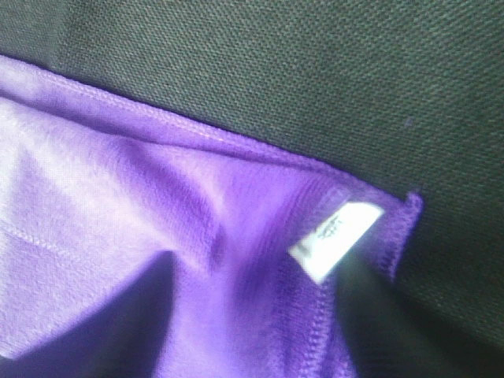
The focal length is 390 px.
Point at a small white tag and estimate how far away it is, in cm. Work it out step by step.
Position in the image: (307, 251)
Edges: (303, 268), (367, 203)
Apparent size = √((367 − 303)² + (268 − 203)²) = 91 px
True size ≈ 2.8 cm
Depth = focal length × true size / apparent size = 390 × 2.8 / 91 = 12.0 cm
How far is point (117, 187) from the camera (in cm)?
14.9
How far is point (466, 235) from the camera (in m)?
0.115
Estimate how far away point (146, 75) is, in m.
0.154
